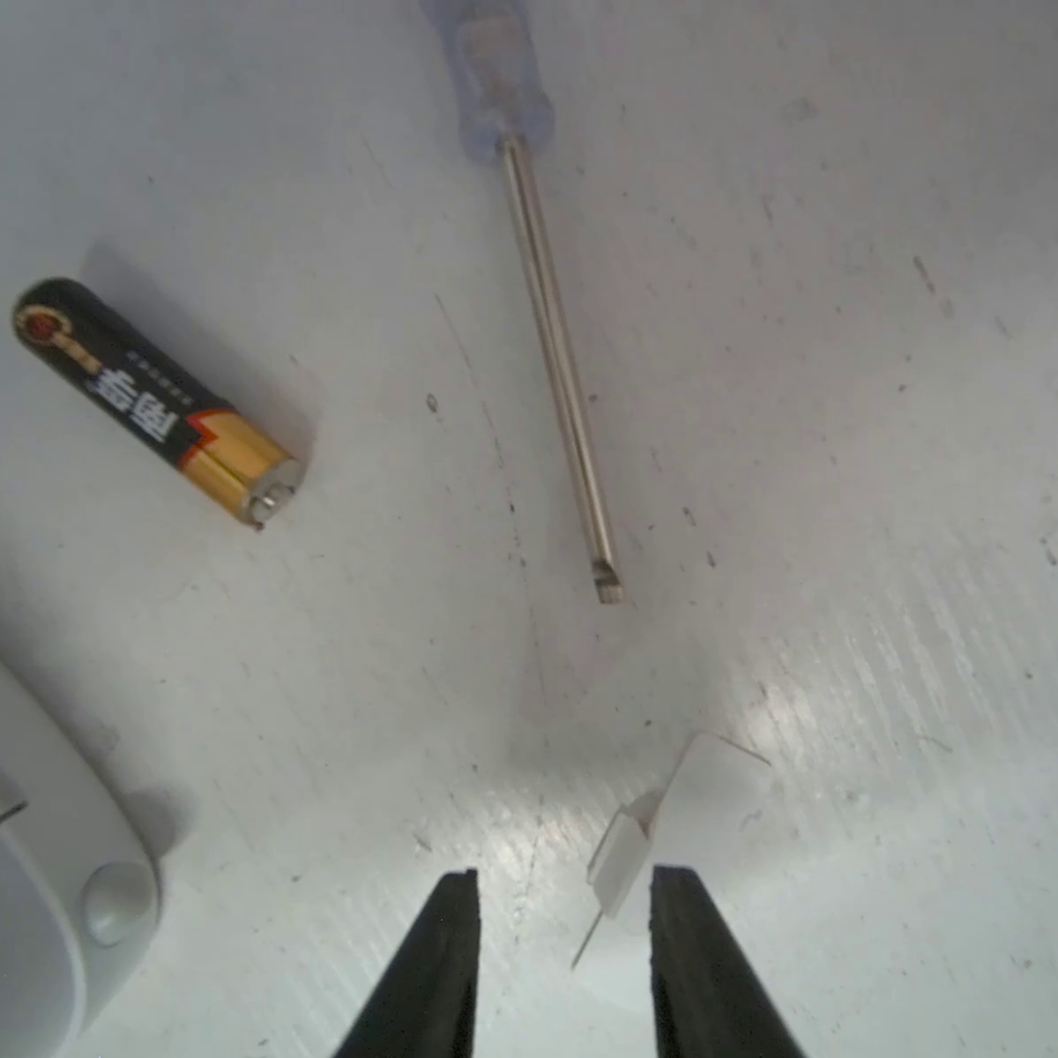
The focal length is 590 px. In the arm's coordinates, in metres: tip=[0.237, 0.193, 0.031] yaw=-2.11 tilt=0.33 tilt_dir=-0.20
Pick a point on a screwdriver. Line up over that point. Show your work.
Screwdriver: at (555, 367)
Where the gripper would land: (545, 809)
Gap right in the image ≈ 0.001 m
Gap up in the image ≈ 0.079 m
Image right, in the arm's axes = (cos(yaw), sin(yaw)) = (cos(-2.11), sin(-2.11)) = (-0.513, -0.858)
Image up, in the arm's axes = (-sin(yaw), cos(yaw)) = (0.858, -0.513)
Move = gap right × image right + gap up × image up = 0.001 × (-0.513, -0.858) + 0.079 × (0.858, -0.513) = (0.067, -0.041) m
New position = tip + move = (0.237, 0.193) + (0.067, -0.041) = (0.304, 0.152) m
Distance to move = √(0.067² + (-0.041)²) = 0.079 m
Lined up already (within 0.02 m)? 0.079 ≥ 0.02, so no
